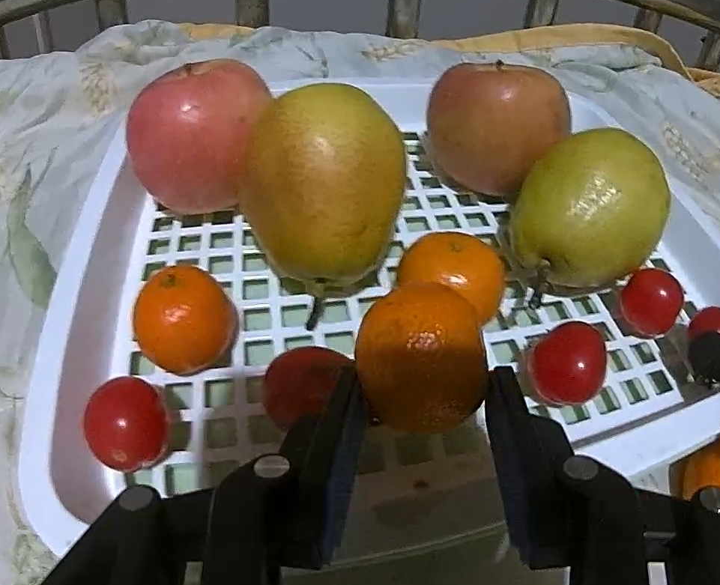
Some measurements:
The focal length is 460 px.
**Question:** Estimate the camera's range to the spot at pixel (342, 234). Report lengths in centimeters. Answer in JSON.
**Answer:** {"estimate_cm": 15.6}

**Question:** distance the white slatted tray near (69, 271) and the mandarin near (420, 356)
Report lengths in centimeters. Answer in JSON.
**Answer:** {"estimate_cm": 14.5}

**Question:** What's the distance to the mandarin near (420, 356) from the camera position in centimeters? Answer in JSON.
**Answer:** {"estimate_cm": 10.1}

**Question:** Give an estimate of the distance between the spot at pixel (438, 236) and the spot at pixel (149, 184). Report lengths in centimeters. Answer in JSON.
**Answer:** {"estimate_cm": 13.0}

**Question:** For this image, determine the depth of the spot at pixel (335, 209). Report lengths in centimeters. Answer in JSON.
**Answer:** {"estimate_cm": 15.3}

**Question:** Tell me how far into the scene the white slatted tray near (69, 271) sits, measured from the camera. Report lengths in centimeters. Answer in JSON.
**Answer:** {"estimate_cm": 15.9}

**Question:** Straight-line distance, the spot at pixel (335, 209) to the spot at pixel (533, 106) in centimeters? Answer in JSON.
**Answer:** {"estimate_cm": 11.1}

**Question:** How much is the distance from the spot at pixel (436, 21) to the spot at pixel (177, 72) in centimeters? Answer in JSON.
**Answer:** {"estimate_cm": 142.4}

